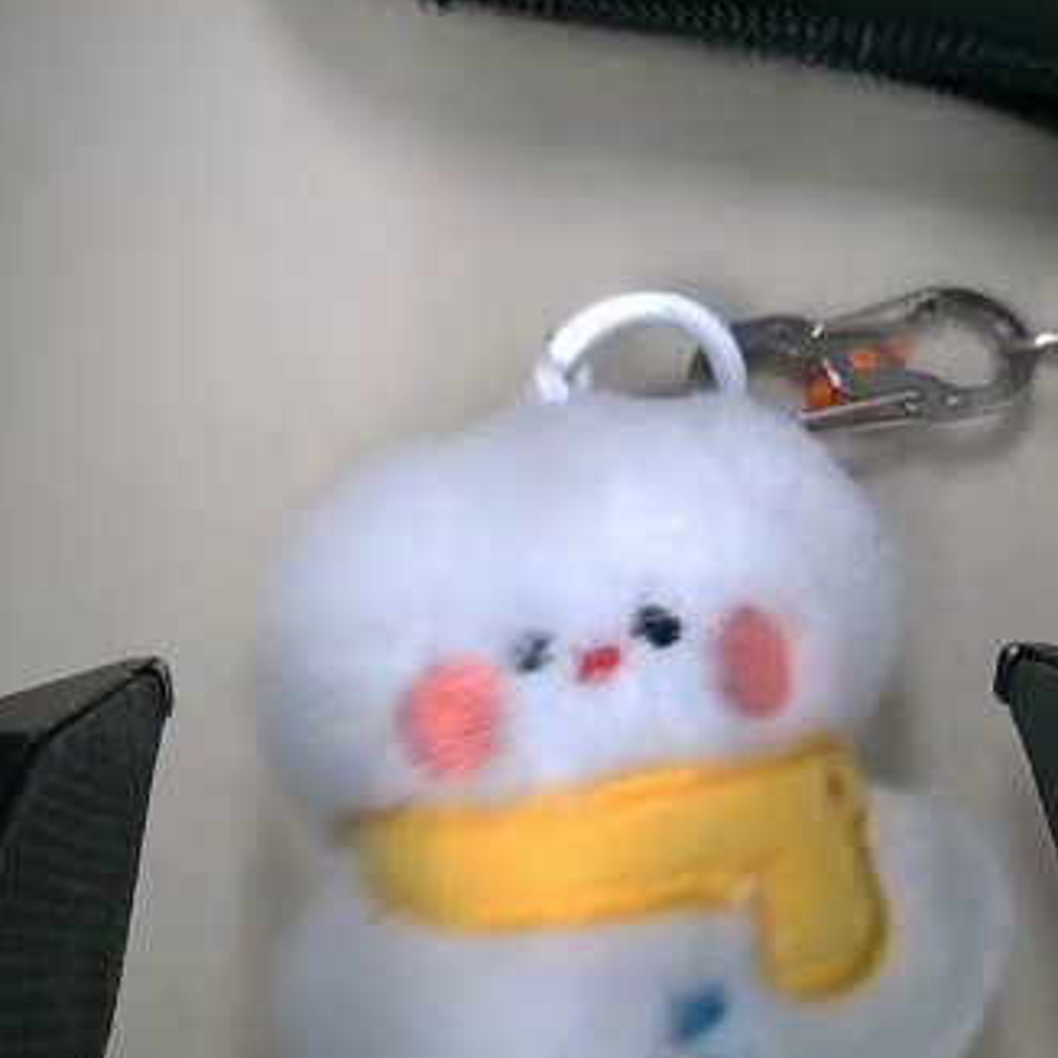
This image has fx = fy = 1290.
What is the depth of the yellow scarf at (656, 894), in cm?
10.9
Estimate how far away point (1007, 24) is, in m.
0.119
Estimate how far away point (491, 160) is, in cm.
14.6
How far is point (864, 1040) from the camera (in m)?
0.108
